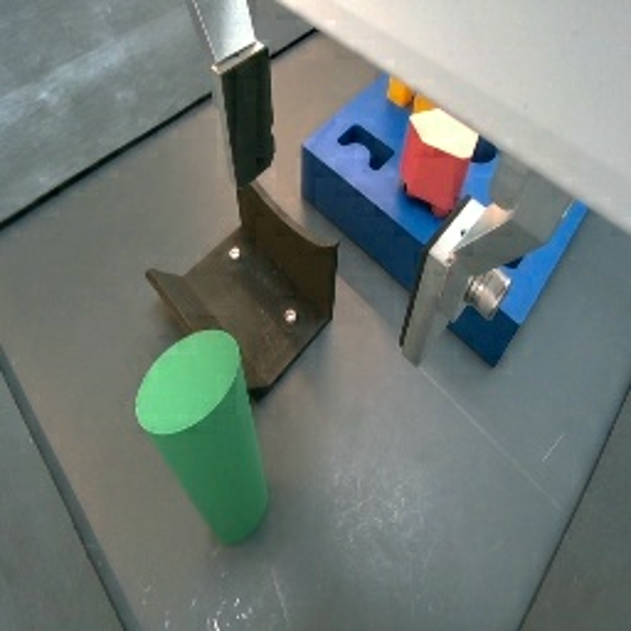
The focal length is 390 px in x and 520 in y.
Q1. Give the 3D distance separating the dark fixture located at (247, 297) and the spot at (592, 385). (Unit: cm)
A1. About 29.8 cm.

Q2. Where in the image do you see a blue board, and how far from the camera (in cm)?
A2. (373, 198), 34.0 cm

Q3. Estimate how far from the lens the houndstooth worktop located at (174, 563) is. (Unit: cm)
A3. I can't find the houndstooth worktop in this picture.

